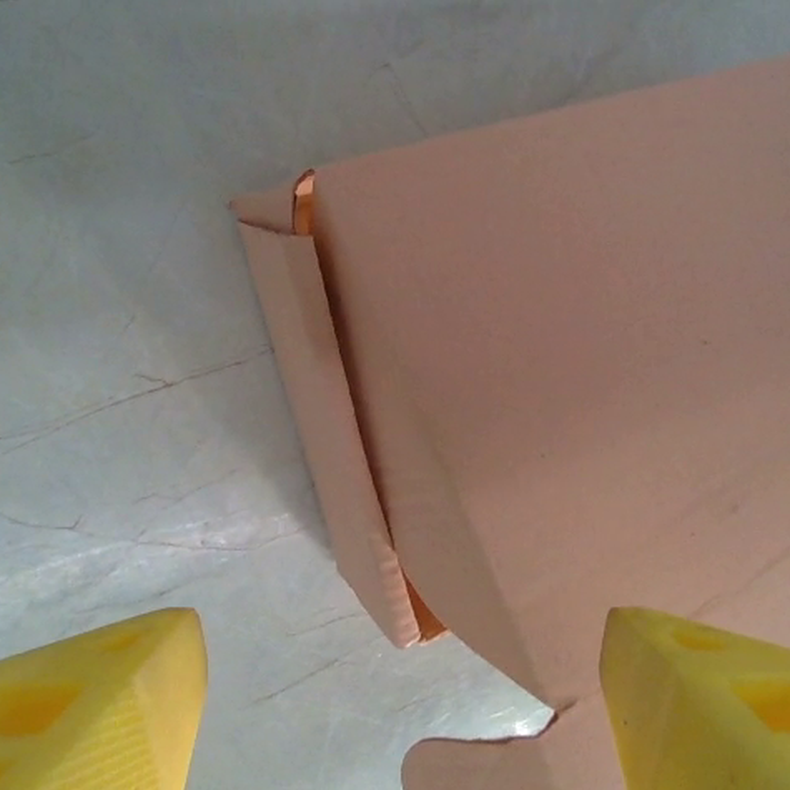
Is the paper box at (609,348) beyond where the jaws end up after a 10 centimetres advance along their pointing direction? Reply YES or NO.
NO

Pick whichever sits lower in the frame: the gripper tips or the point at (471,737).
The point at (471,737) is lower in the frame.

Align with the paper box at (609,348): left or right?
Right, as far as I can tell.

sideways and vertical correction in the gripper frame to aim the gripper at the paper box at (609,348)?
Shift 4.0 centimetres right and 2.5 centimetres up.

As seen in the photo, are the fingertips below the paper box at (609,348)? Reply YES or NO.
YES.

